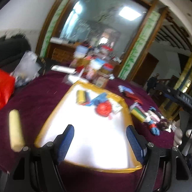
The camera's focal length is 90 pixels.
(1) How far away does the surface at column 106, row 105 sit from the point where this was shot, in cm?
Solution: approx. 30.8 centimeters
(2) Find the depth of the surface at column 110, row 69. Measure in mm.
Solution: approx. 455 millimeters
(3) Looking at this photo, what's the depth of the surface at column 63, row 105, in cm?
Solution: approx. 26.3 centimeters
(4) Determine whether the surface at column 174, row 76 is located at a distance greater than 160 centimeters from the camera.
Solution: yes
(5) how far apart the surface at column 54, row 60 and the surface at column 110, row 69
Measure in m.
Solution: approx. 1.130 meters
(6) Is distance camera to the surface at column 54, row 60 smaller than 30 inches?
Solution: no
